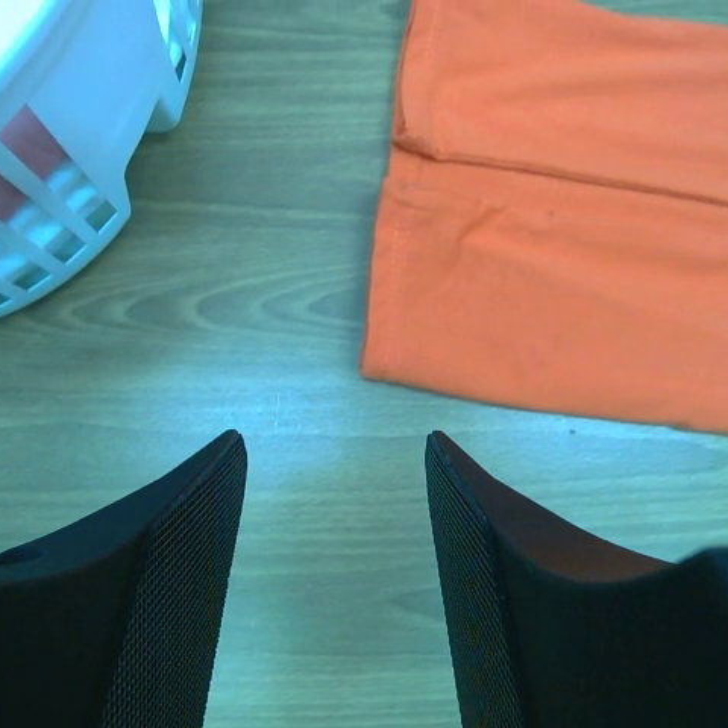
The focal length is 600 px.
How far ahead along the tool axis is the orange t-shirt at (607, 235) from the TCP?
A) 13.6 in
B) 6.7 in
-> B
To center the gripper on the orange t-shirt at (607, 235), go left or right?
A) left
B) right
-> B
